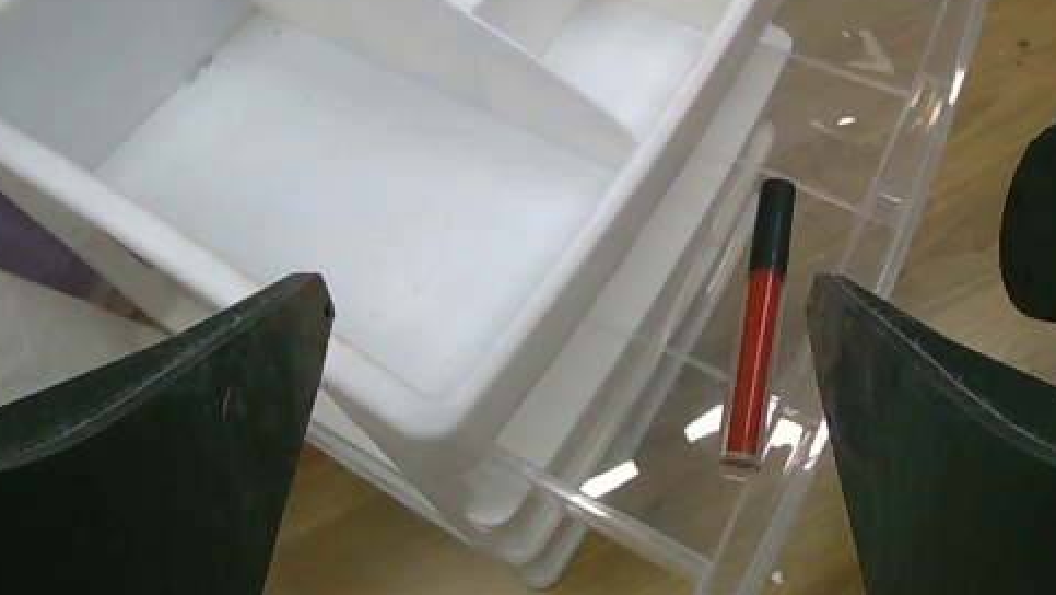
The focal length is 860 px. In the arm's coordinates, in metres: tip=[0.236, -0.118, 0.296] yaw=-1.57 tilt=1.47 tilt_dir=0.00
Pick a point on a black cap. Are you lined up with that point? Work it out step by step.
Black cap: pixel (768, 254)
Where the gripper would land, going straight down: (626, 585)
Error right in the picture: about 0.057 m
Error up in the picture: about 0.080 m
Picture right, in the arm's axes = (cos(yaw), sin(yaw)) = (cos(-1.57), sin(-1.57)) = (0.001, -1.000)
Picture up, in the arm's axes = (-sin(yaw), cos(yaw)) = (1.000, 0.001)
Move = error right * picture right + error up * picture up = 0.057 * (0.001, -1.000) + 0.080 * (1.000, 0.001) = (0.080, -0.057) m
Goal = tip + move = (0.236, -0.118) + (0.080, -0.057) = (0.316, -0.175) m
Distance to move = sqrt(0.080^2 + (-0.057)^2) = 0.098 m
Lined up (within 0.02 m)? 0.098 >= 0.02, so no
